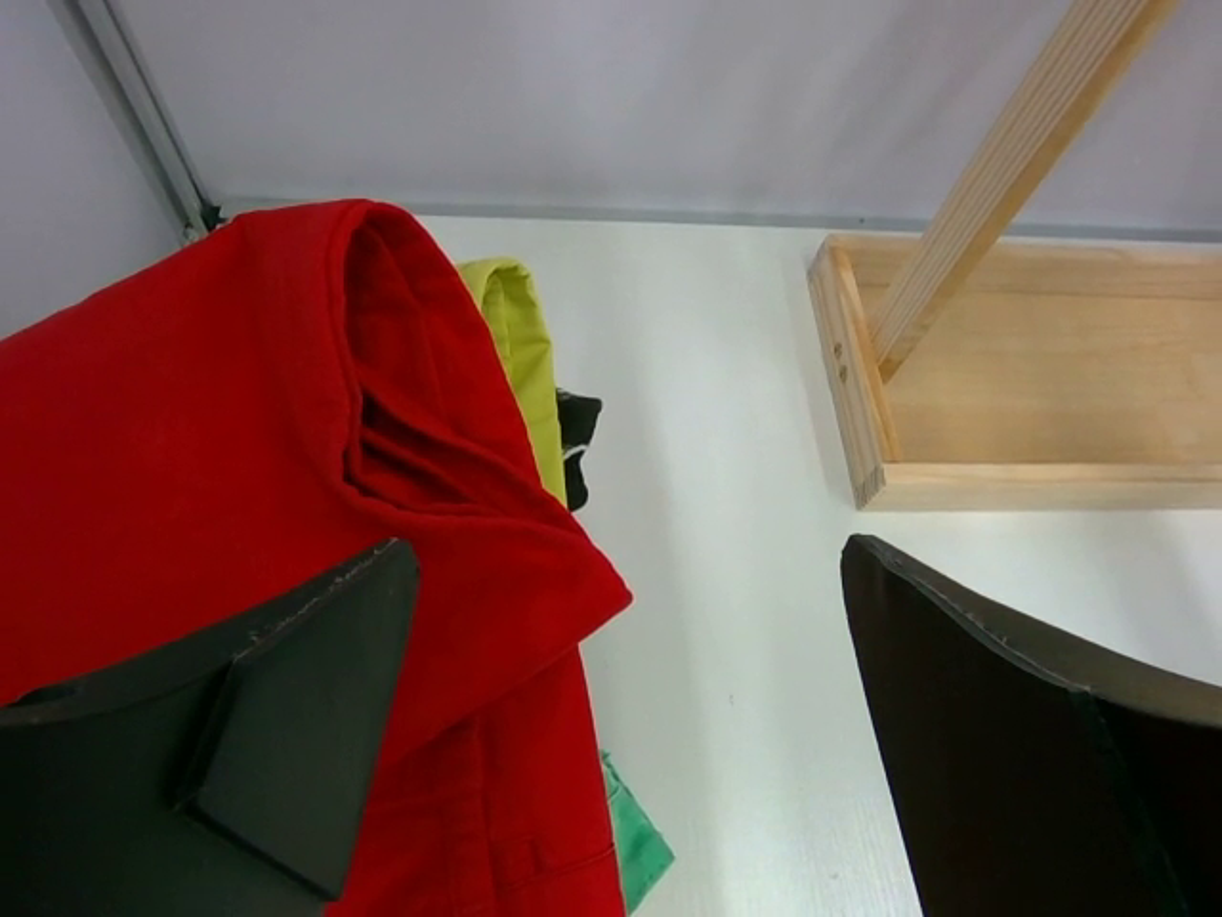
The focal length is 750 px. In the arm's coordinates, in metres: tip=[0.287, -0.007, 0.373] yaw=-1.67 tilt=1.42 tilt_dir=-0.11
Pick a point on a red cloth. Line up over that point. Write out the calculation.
Red cloth: pixel (281, 400)
Where the gripper would land: (583, 716)
Error right in the image: about -0.110 m
Error up in the image: about 0.088 m
Image right, in the arm's axes = (cos(yaw), sin(yaw)) = (cos(-1.67), sin(-1.67)) = (-0.099, -0.995)
Image up, in the arm's axes = (-sin(yaw), cos(yaw)) = (0.995, -0.099)
Move = error right * image right + error up * image up = -0.110 * (-0.099, -0.995) + 0.088 * (0.995, -0.099) = (0.098, 0.101) m
Target = tip + move = (0.287, -0.007) + (0.098, 0.101) = (0.385, 0.094) m
Length of the move = sqrt(0.098^2 + 0.101^2) = 0.141 m
Lined up before moving (within 0.02 m)? 0.141 >= 0.02, so no
